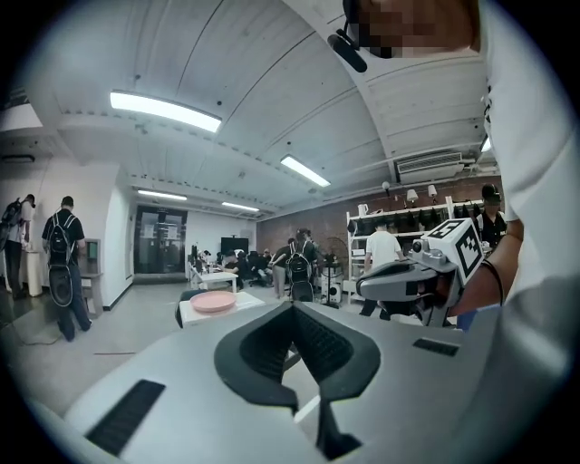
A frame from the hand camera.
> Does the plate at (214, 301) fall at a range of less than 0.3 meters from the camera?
No.
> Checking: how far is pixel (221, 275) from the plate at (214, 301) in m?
1.79
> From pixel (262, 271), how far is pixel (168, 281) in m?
3.45
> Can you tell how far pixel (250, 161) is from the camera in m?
2.33
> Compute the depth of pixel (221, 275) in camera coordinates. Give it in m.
2.25
